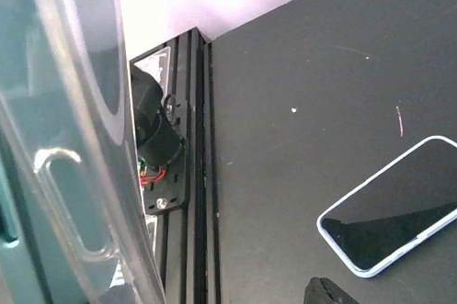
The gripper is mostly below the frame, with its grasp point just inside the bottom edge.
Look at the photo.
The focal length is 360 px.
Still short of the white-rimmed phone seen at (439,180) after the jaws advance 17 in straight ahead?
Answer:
no
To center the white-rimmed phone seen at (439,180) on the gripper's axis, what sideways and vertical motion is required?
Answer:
7.9 in right, then 3.1 in down
